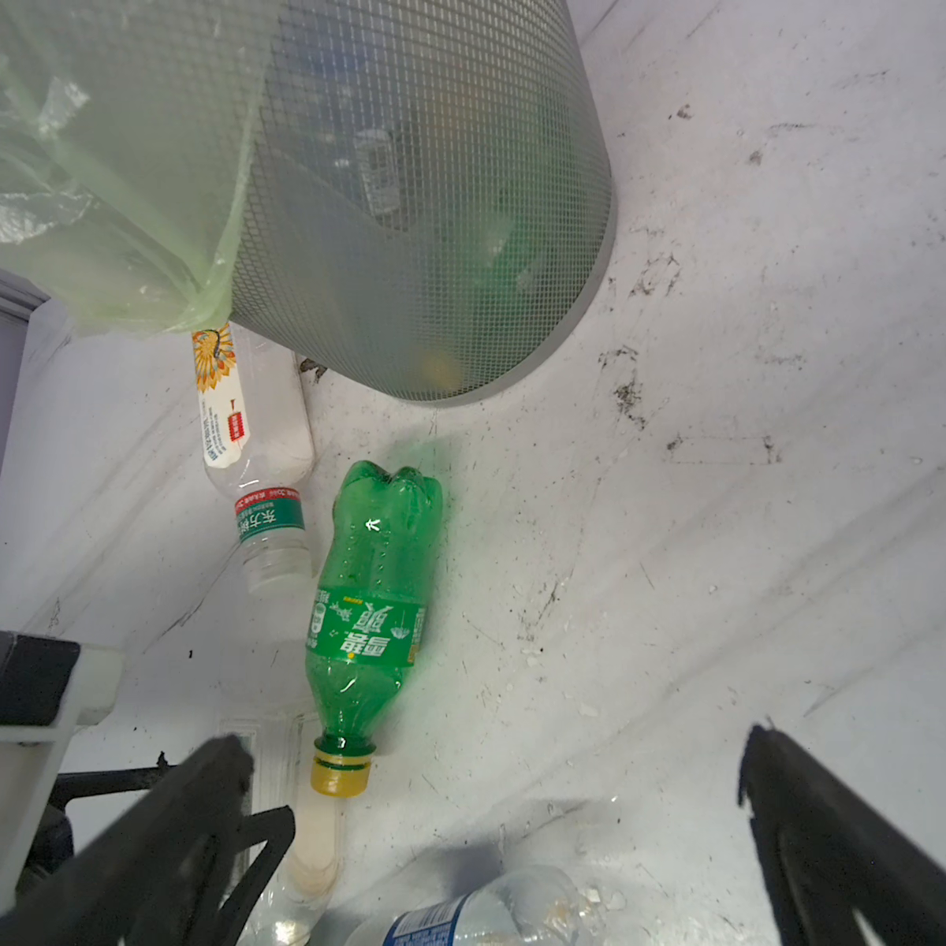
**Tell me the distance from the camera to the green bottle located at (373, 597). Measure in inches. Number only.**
10.8

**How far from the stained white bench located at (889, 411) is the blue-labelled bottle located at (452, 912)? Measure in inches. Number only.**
11.0

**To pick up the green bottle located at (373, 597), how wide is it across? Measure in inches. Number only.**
2.3

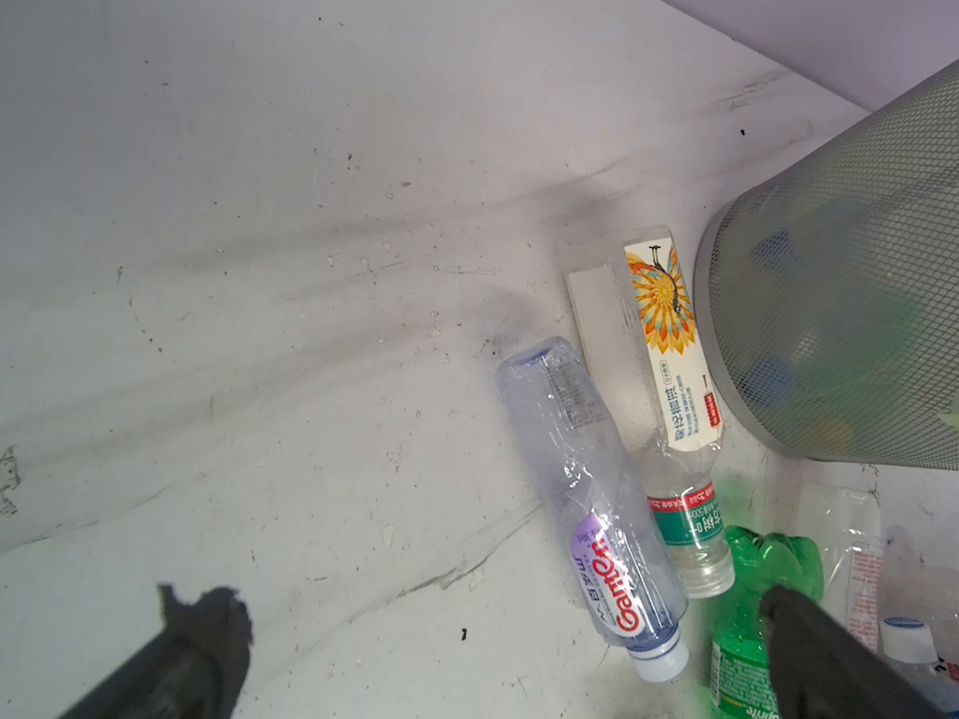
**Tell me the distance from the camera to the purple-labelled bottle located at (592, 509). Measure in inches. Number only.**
10.9

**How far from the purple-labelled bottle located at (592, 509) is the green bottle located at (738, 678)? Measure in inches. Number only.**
5.7

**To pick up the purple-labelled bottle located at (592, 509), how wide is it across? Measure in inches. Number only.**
2.0

